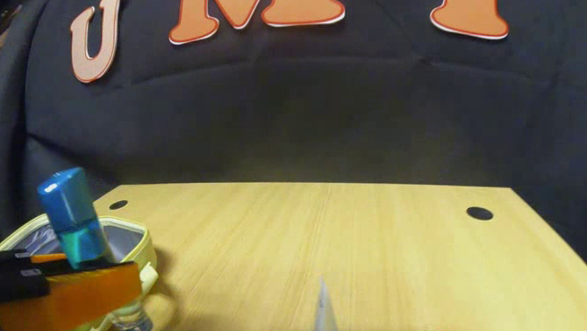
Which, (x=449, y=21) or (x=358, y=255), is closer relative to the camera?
(x=358, y=255)

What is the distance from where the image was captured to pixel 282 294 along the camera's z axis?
335 mm

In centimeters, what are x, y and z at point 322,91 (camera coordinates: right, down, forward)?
(5.3, -17.0, 56.8)

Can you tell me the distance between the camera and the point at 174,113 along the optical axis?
64.9 cm

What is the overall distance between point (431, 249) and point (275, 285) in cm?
24.5

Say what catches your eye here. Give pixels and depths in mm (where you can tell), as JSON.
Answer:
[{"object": "suitcase", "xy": [129, 241], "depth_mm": 410}, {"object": "bottle", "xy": [75, 230]}, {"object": "wooden table", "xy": [447, 288], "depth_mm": 303}]

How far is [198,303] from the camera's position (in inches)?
12.86

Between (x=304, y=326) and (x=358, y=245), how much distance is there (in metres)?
0.187

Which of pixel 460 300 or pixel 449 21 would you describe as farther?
pixel 449 21

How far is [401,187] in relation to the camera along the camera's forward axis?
24.45 inches

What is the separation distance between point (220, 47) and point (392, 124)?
40.7 centimetres

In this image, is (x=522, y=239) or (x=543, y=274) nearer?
(x=543, y=274)

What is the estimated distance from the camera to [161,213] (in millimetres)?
605

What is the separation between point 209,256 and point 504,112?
2.164ft

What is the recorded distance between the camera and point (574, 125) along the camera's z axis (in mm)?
440

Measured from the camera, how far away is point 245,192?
669 millimetres

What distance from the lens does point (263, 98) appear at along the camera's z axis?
59.8 cm

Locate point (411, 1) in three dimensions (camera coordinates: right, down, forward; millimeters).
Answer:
(199, -373, 438)
